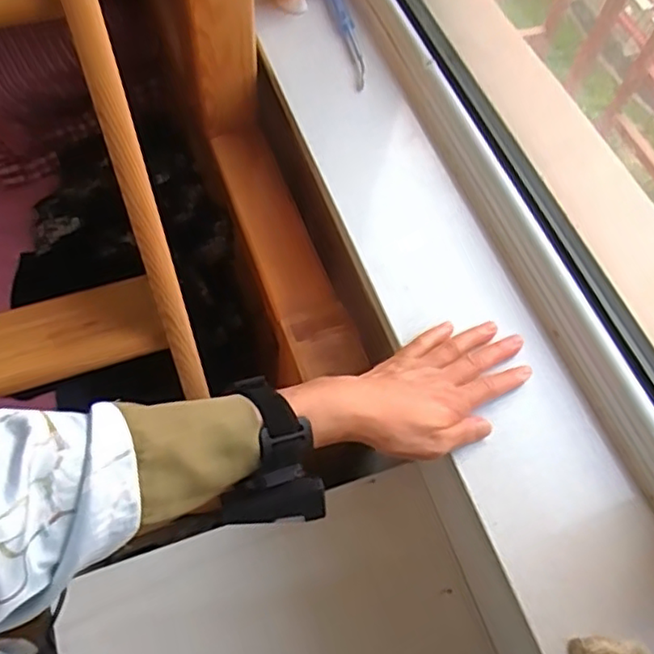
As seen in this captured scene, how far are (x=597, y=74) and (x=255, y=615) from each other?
4.262 feet

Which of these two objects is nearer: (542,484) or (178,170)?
(542,484)

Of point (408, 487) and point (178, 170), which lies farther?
point (178, 170)

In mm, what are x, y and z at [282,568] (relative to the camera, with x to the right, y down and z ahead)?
(-45, 247, 651)

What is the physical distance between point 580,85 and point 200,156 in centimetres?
87.0

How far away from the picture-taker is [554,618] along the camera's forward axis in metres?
0.45

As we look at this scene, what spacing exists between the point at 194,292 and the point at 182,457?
0.67 meters

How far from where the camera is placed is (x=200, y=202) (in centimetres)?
106.2

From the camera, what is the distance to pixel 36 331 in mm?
548

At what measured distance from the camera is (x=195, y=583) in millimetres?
643

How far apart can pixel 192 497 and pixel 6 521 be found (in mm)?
112

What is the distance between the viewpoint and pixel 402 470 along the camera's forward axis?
695 millimetres

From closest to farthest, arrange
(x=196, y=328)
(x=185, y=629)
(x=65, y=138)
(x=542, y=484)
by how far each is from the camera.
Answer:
1. (x=542, y=484)
2. (x=185, y=629)
3. (x=196, y=328)
4. (x=65, y=138)

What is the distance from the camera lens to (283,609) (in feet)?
2.11

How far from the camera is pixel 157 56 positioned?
110.6 centimetres

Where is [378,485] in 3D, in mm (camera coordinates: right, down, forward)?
(55, 170, 683)

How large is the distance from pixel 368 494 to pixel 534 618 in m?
0.26

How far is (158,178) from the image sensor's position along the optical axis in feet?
3.64

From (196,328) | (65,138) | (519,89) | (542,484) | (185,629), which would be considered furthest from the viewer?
(65,138)

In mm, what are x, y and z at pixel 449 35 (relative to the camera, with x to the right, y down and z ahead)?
(126, -301, 652)

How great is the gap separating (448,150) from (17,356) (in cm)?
44.4

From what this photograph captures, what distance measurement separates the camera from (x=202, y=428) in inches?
15.14

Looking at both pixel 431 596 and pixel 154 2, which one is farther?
pixel 154 2
